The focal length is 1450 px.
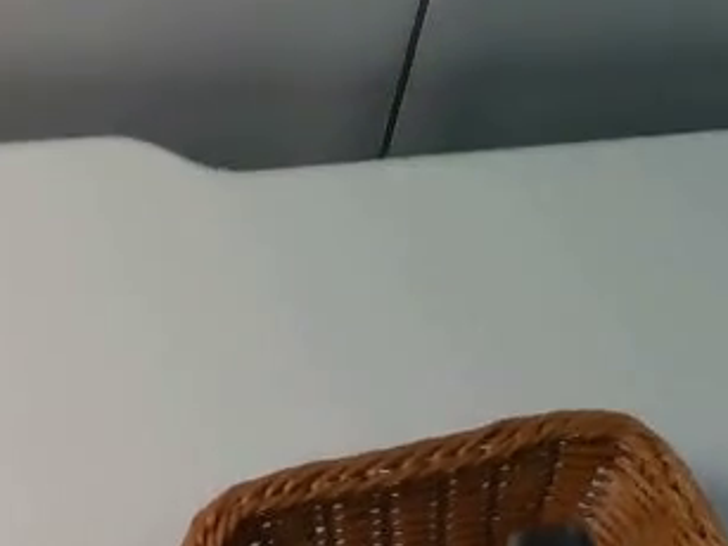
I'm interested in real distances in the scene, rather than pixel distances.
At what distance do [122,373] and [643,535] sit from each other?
0.228m

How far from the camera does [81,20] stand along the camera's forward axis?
2.306ft

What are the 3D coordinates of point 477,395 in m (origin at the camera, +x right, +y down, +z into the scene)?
(0.051, 0.055, 0.652)

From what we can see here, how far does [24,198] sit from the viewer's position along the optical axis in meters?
0.686

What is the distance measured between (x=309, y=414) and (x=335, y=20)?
0.219 metres

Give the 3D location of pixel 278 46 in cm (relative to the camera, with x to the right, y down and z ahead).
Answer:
(-4.4, -11.6, 74.6)

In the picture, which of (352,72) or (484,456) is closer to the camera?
(484,456)

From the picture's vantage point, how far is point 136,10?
705mm

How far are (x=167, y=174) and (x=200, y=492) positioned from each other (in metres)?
0.179

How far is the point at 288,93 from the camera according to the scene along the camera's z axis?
77.3 cm

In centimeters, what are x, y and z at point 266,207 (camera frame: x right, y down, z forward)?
(-4.7, -3.2, 70.6)

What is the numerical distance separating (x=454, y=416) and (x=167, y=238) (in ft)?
0.518

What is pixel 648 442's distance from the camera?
56.6 cm

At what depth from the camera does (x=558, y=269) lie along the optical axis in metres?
0.712

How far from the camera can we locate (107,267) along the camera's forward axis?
2.189ft

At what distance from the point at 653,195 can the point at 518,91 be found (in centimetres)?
10.9

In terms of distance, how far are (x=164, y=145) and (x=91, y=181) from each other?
90mm

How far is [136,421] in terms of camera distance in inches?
24.23

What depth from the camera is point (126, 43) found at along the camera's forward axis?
0.720 metres
